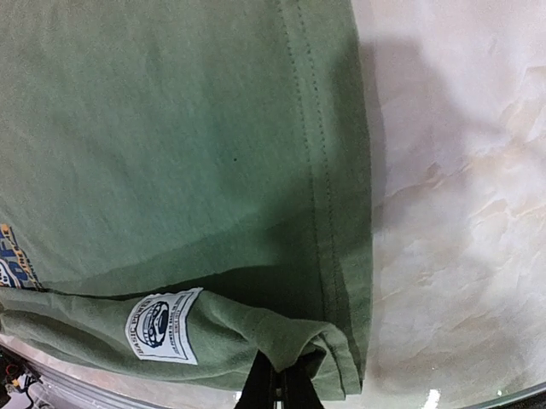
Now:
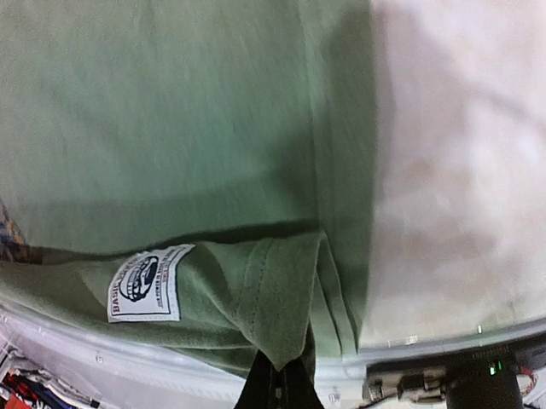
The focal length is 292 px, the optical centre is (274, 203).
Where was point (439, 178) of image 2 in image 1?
[476, 325]
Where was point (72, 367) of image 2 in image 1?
out of view
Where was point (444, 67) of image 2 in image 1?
[491, 269]
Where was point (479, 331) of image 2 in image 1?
[498, 397]
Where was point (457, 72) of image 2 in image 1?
[499, 269]
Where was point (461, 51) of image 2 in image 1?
[504, 257]
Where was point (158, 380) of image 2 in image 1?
out of view
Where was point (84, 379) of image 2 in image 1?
out of view
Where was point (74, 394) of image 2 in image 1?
out of view
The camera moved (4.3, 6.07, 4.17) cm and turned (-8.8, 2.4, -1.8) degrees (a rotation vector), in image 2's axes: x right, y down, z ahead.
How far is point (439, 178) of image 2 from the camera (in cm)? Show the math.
Match in image 1: (476, 325)
Lens distortion: too large to triangulate
Depth ~ 9.7 cm
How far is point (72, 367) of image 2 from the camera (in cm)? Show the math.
Match in image 1: out of view, so can't triangulate
Depth ~ 38.8 cm
